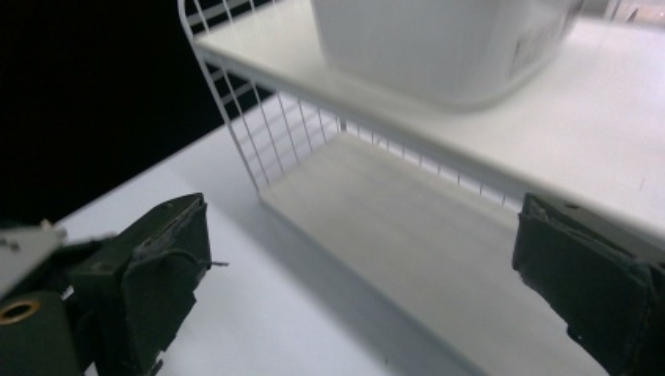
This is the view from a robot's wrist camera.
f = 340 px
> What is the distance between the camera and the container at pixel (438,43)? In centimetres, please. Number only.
13.7
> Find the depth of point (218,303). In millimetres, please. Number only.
339
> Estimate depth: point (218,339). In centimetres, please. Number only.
31.4
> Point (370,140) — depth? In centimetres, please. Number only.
46.4
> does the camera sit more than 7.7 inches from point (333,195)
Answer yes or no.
Yes.
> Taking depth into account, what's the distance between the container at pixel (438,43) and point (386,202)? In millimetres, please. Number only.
248
